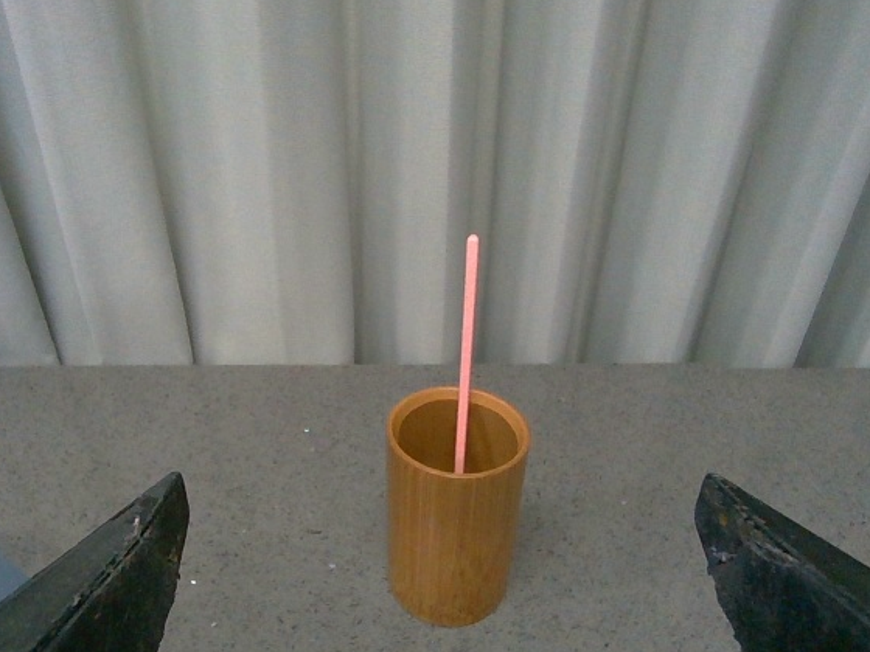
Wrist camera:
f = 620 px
sideways offset of the round bamboo holder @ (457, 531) from fingertips - Right by 3.4cm.
depth to the round bamboo holder - 34.1cm.
vertical end effector jog to the round bamboo holder in wrist frame - Down by 18.7cm.
